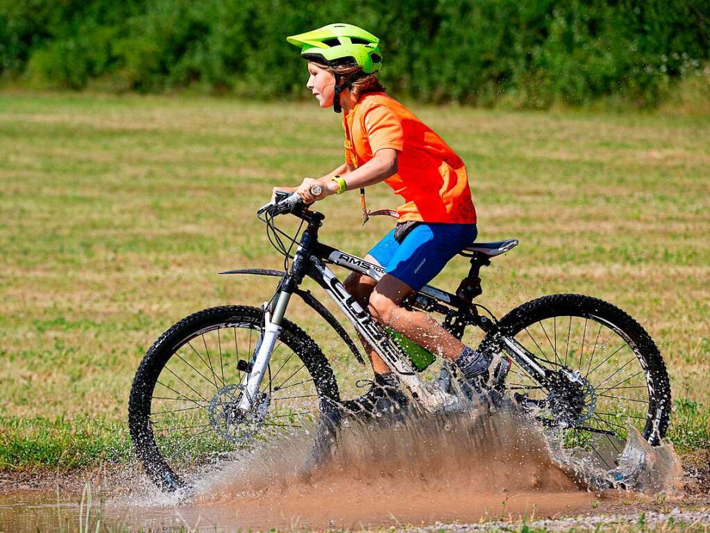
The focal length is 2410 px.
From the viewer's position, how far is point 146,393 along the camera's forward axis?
10953 millimetres

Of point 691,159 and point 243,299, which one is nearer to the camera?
point 243,299

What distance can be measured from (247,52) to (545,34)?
16.1 meters

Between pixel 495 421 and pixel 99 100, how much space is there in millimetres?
61980

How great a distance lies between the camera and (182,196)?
3662 cm

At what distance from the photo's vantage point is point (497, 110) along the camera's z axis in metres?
59.4

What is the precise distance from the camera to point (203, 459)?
11977 mm

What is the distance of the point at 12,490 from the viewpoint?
38.7ft

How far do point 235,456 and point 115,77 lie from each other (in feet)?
223

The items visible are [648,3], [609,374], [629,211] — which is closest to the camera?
[609,374]

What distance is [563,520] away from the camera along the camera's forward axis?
9.71 m

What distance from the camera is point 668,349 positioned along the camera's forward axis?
16844 millimetres

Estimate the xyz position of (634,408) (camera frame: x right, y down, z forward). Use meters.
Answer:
(1.51, 0.77, 13.05)

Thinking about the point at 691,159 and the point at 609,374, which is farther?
the point at 691,159

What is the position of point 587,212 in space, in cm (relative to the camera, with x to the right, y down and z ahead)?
(302, -70, 3131)

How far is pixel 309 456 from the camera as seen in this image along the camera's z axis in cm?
1132

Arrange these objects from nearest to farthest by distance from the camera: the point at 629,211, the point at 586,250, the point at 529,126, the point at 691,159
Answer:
the point at 586,250, the point at 629,211, the point at 691,159, the point at 529,126

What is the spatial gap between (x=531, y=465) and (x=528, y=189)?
82.5ft

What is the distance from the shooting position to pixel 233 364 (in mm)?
16797

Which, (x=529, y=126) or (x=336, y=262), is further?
(x=529, y=126)

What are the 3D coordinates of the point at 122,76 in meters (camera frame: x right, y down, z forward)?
(-7.55, -6.16, 78.19)

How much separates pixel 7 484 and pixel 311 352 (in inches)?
72.8

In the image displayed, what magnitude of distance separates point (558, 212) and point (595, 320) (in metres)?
19.8
